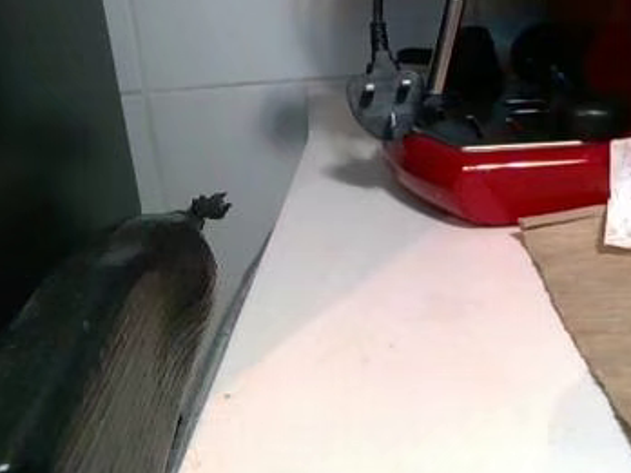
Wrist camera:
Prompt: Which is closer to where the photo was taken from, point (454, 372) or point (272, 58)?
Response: point (454, 372)

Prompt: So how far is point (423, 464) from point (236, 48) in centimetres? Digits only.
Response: 44

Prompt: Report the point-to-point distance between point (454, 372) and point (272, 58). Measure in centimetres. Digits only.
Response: 39

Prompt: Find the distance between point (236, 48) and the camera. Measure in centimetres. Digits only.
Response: 60

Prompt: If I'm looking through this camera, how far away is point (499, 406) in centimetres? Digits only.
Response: 26

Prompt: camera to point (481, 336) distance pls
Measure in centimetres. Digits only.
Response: 30

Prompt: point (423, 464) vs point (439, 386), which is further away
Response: point (439, 386)

